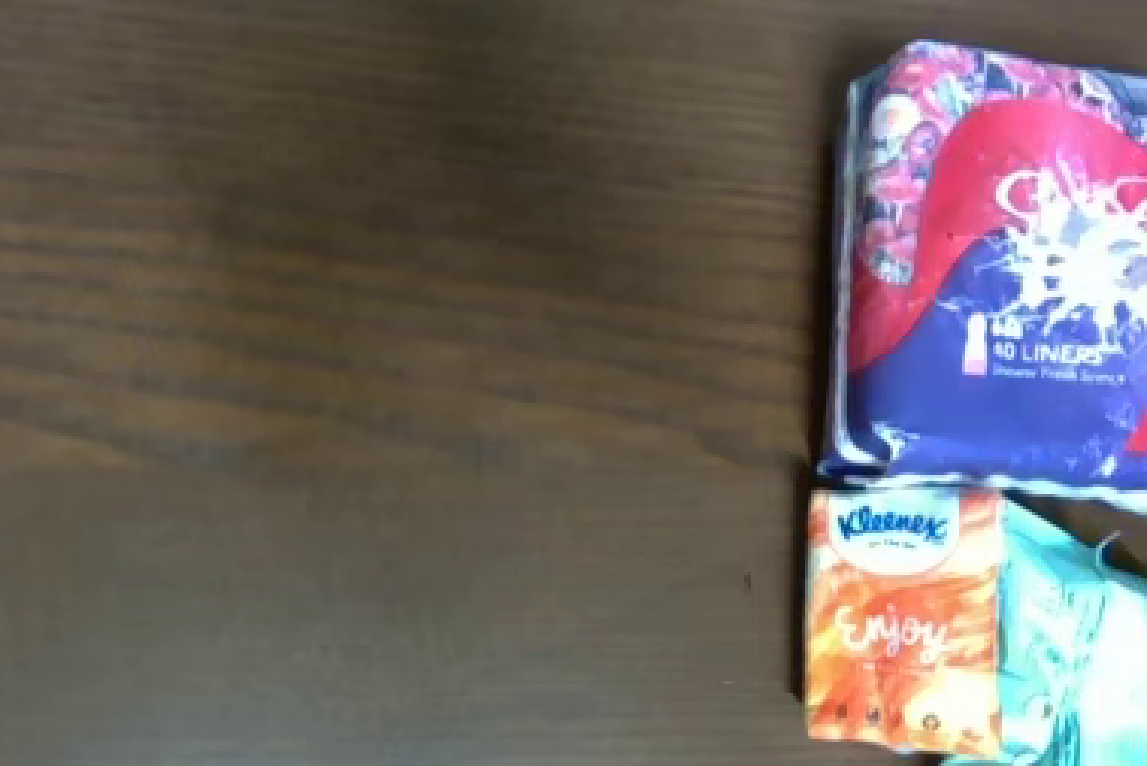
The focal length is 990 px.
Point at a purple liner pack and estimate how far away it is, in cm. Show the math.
Position in the image: (1060, 283)
Opposite edges: (1056, 492), (1084, 69)
Apparent span = √((1084 − 1056)² + (492 − 69)²) = 424 px
Real span ≈ 12.0 cm
Depth = focal length × real span ÷ apparent span = 990 × 12.0 ÷ 424 = 28.0 cm
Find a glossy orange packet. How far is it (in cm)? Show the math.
Position in the image: (906, 543)
Opposite edges: (901, 750), (908, 492)
Apparent span = √((908 − 901)² + (750 − 492)²) = 258 px
Real span ≈ 7.3 cm
Depth = focal length × real span ÷ apparent span = 990 × 7.3 ÷ 258 = 28.0 cm
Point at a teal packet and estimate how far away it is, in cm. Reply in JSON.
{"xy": [1094, 628], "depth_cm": 28.6}
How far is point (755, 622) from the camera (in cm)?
30.6
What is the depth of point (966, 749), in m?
0.274
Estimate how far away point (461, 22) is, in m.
0.307
